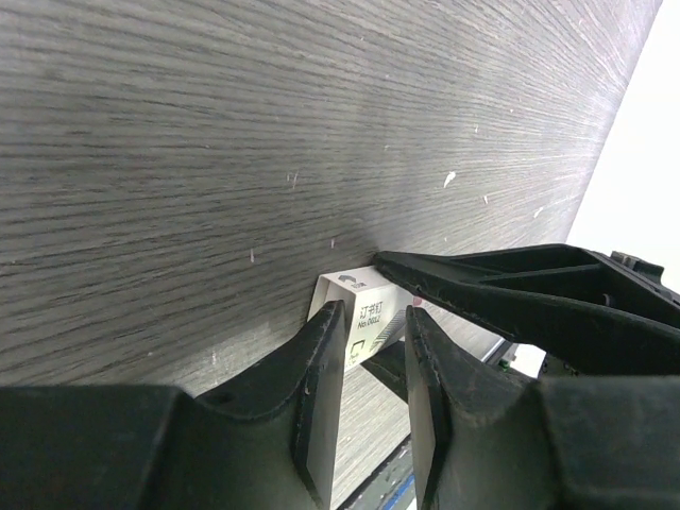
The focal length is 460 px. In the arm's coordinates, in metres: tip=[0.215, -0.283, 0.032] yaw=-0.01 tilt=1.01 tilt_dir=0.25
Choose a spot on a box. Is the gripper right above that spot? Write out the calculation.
Box: pixel (376, 300)
Where the gripper would land: (361, 308)
Gap right in the picture ≈ 0.009 m
Gap up in the picture ≈ -0.003 m
Picture right, in the arm's axes = (cos(yaw), sin(yaw)) = (cos(-0.01), sin(-0.01)) = (1.000, -0.010)
Picture up, in the arm's axes = (-sin(yaw), cos(yaw)) = (0.010, 1.000)
Move = gap right × picture right + gap up × picture up = 0.009 × (1.000, -0.010) + (-0.003) × (0.010, 1.000) = (0.009, -0.003) m
New position = tip + move = (0.215, -0.283) + (0.009, -0.003) = (0.224, -0.286) m
Distance to move = √(0.009² + (-0.003)²) = 0.009 m
Lined up (within 0.02 m)? 0.009 < 0.02, so yes
